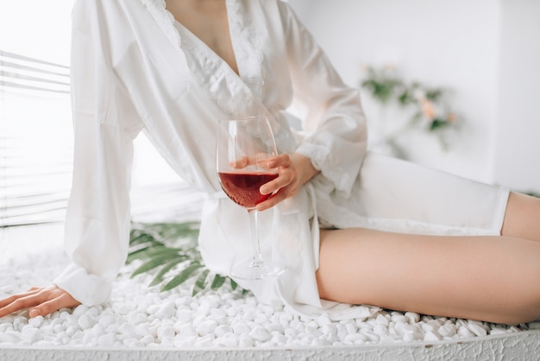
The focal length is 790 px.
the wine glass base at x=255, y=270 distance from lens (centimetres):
108
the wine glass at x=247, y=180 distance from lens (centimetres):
100
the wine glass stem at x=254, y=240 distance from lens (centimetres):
109
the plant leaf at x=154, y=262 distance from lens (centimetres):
142
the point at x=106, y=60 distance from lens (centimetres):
118
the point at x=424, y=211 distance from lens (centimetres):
129
